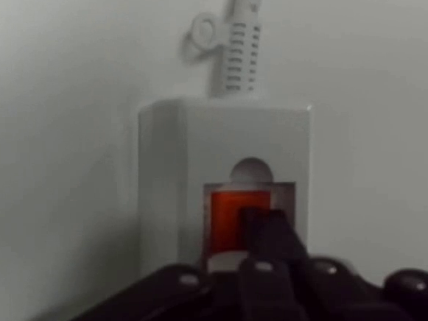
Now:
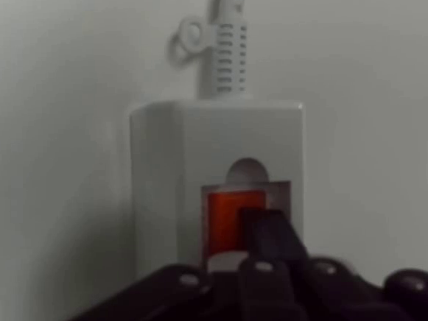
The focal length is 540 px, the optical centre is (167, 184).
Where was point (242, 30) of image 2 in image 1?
[255, 30]
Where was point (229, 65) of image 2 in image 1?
[239, 64]
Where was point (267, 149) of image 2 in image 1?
[273, 150]
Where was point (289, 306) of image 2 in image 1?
on the gripper
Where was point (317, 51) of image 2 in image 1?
[331, 60]
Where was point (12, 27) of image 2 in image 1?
[27, 9]
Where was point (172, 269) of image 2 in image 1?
on the gripper
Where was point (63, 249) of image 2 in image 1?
[60, 234]
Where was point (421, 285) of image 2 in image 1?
on the gripper
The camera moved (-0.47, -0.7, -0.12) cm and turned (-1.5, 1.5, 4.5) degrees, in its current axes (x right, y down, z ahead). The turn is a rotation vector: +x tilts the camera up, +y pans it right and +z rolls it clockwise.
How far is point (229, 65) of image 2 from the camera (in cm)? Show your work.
In image 1: (239, 64)
Lens distortion: small
Corrected for the turn = (239, 64) rotated by (1.5, -1.5, -4.5) degrees = (215, 45)
Shift in y = 45 - 65 = -20 px
Pixels from centre = 45 - 184 = -139 px
Depth = (focal length × move down - pixels from centre × move ahead) / shift = (540 × (-0.7) - (-139) × (-0.12)) / (-20) = (-378 - 16.68) / (-20) = -394.68 / (-20) = 19.7 cm
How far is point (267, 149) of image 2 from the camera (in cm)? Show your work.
In image 1: (273, 150)
Lens distortion: small
Corrected for the turn = (273, 150) rotated by (1.5, -1.5, -4.5) degrees = (255, 128)
Shift in y = 128 - 149 = -21 px
Pixels from centre = 128 - 184 = -56 px
Depth = (focal length × move down - pixels from centre × move ahead) / shift = (540 × (-0.7) - (-56) × (-0.12)) / (-21) = (-378 - 6.72) / (-21) = -384.72 / (-21) = 18.3 cm
